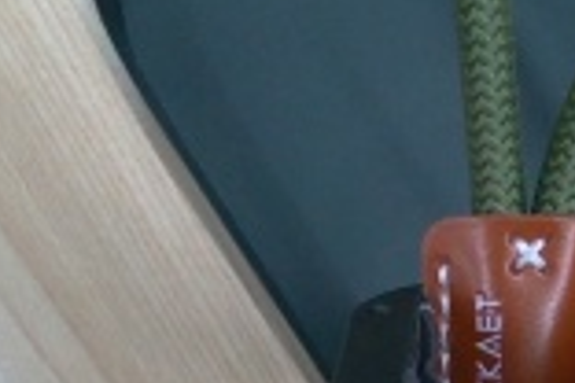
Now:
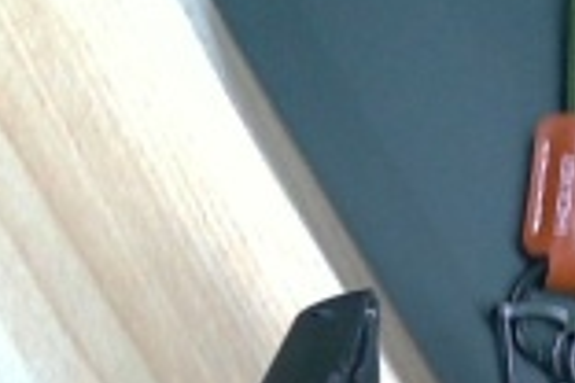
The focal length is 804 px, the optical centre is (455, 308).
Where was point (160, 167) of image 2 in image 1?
[97, 203]
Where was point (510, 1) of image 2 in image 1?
[380, 57]
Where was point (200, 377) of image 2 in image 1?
[138, 371]
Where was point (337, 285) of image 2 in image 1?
[245, 294]
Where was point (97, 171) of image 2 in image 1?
[45, 207]
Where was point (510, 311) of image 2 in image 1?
hidden
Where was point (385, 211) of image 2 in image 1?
[282, 233]
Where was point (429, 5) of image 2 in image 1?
[313, 61]
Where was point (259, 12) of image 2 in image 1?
[173, 71]
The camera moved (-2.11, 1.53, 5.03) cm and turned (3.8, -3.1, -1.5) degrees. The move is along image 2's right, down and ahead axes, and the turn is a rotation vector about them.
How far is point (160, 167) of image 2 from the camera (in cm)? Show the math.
Same point in image 1: (97, 203)
Lens distortion: small
Corrected for the turn = (97, 203) rotated by (-3.8, 3.1, 1.5) degrees = (152, 250)
Disparity in y = 250 - 167 = 83 px
Pixels from centre = 250 - 308 = -58 px
Depth = (focal length * move down - pixels from centre * move ahead) / disparity = (804 * 1.53 - (-58) * 5.03) / 83 = (1230.12 - (-291.74)) / 83 = 1521.86 / 83 = 18.3 cm
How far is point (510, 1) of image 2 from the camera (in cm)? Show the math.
Same point in image 1: (380, 57)
Lens distortion: small
Corrected for the turn = (380, 57) rotated by (-3.8, 3.1, 1.5) degrees = (430, 114)
Disparity in y = 114 - 1 = 113 px
Pixels from centre = 114 - 308 = -194 px
Depth = (focal length * move down - pixels from centre * move ahead) / disparity = (804 * 1.53 - (-194) * 5.03) / 113 = (1230.12 - (-975.82)) / 113 = 2205.94 / 113 = 19.5 cm
